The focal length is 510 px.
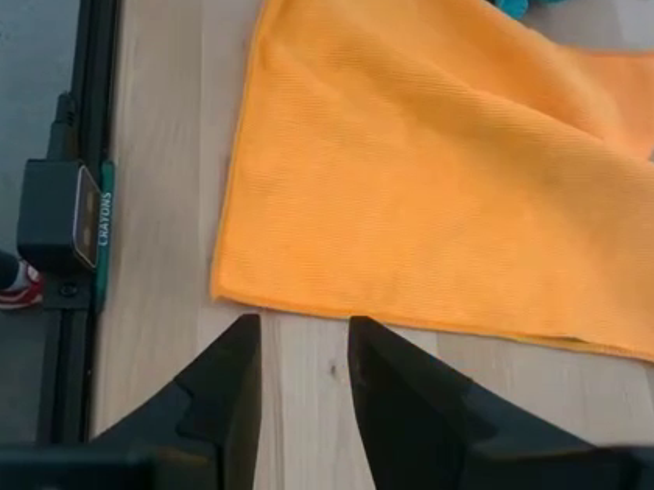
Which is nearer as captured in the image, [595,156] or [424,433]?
[424,433]

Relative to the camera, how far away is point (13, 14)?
115.2cm

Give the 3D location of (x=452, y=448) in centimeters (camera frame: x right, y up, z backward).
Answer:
(1.5, -2.5, -6.5)

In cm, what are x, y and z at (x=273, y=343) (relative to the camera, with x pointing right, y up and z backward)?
(-3.1, -5.5, -28.3)

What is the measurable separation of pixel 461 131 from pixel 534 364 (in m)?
0.15

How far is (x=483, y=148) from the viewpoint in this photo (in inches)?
13.54

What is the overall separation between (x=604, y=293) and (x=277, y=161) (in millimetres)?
231

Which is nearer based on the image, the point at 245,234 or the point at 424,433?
the point at 424,433

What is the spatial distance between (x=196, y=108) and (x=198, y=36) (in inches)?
2.09

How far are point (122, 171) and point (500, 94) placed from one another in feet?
0.86

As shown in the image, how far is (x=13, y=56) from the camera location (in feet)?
3.68

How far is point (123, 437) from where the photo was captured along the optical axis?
0.06 metres

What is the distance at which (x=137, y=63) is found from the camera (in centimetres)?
30.9

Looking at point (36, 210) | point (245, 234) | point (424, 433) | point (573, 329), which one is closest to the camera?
point (424, 433)

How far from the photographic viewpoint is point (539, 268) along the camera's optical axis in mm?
345

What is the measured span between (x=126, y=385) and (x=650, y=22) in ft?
1.59

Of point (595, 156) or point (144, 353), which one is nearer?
point (144, 353)

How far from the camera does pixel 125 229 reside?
277mm

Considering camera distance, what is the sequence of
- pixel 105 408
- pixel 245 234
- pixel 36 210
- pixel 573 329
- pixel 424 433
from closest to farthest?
pixel 424 433, pixel 36 210, pixel 105 408, pixel 245 234, pixel 573 329

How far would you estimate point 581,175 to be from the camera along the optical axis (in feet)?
1.16

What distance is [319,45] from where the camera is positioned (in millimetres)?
337

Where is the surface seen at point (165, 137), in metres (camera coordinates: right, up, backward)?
(-0.098, 0.065, -0.300)

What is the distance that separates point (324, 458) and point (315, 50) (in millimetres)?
251
